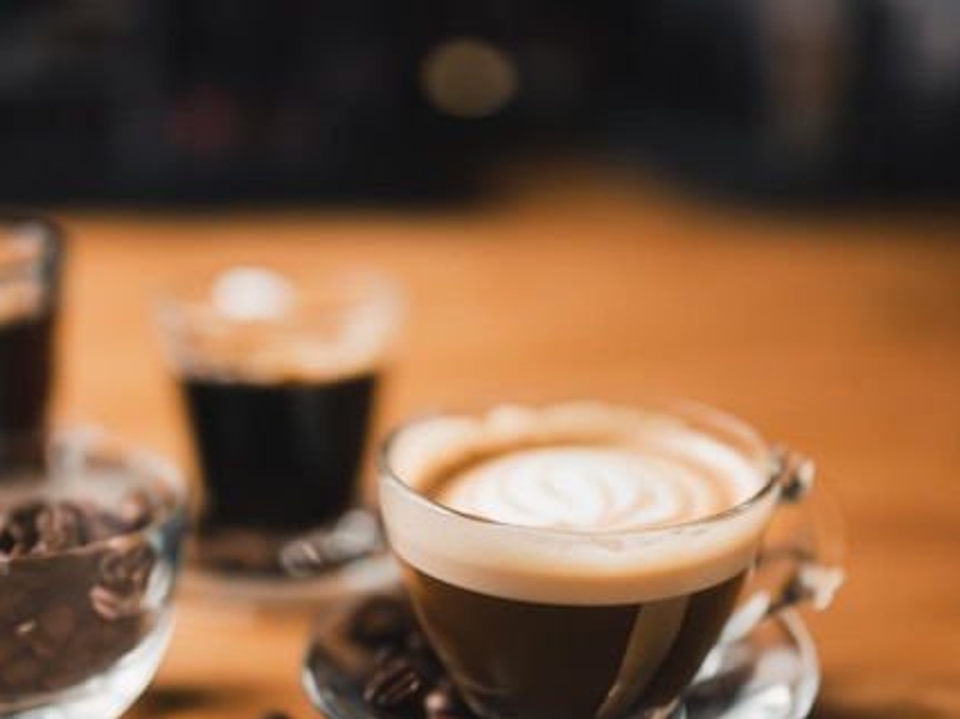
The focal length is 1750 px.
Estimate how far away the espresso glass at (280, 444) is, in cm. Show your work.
Endpoints: (274, 269), (274, 585)
True size ≈ 9.9 cm
Size in the image = 585 − 269 = 316 px
Distance = focal length × true size ÷ size in the image = 1750 × 9.9 ÷ 316 = 54.8 cm
